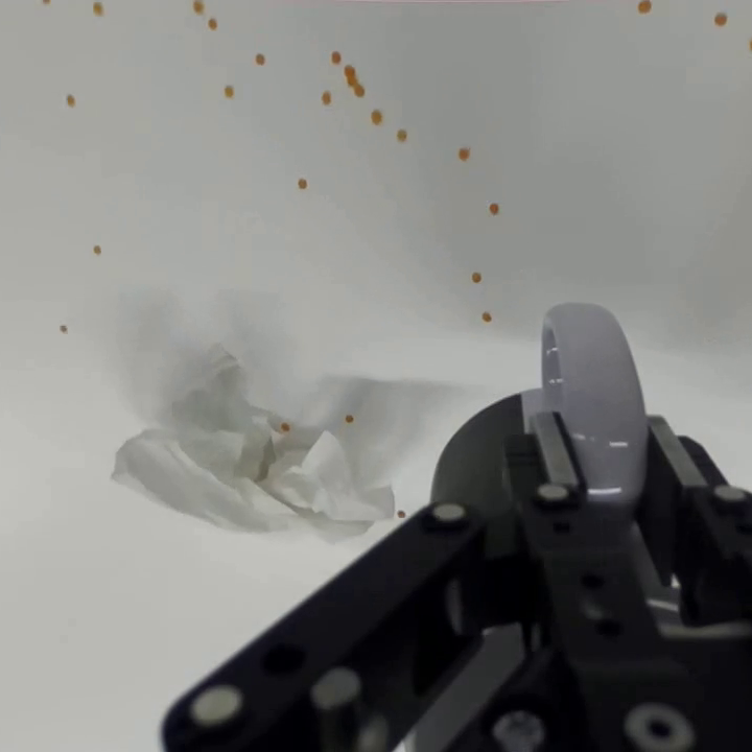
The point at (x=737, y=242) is 0.0 inches above the table.
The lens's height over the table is 11.5 inches.
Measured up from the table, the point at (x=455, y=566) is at 8.2 inches.
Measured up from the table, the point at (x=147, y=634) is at 0.0 inches.
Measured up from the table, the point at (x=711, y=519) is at 7.4 inches.
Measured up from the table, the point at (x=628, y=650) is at 9.0 inches.
